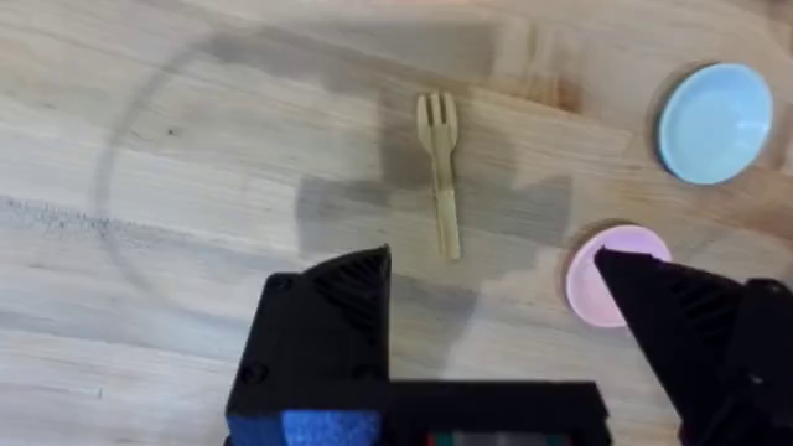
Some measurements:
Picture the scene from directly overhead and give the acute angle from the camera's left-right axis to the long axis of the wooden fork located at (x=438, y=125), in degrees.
87
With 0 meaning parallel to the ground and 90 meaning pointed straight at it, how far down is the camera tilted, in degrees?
73
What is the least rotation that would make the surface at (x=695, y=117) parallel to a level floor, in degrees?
1
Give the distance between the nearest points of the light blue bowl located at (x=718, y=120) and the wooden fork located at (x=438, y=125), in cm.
13.5
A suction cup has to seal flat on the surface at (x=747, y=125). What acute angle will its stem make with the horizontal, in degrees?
69
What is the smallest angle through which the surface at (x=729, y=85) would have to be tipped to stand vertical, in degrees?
68
